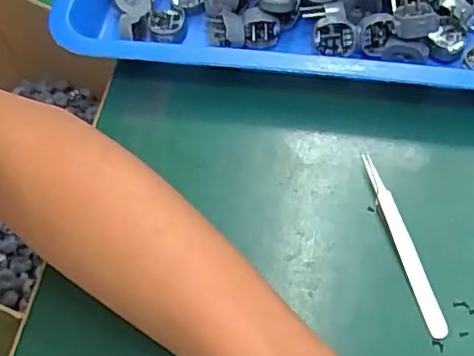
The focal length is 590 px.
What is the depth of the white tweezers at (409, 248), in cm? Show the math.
Edge pixels: (364, 151), (443, 339)
True size parallel to the image plane ≈ 11.4 cm
Size in the image = √((443 − 364)² + (339 − 151)²) = 204 px
Distance = focal length × true size ÷ size in the image = 590 × 11.4 ÷ 204 = 33.0 cm
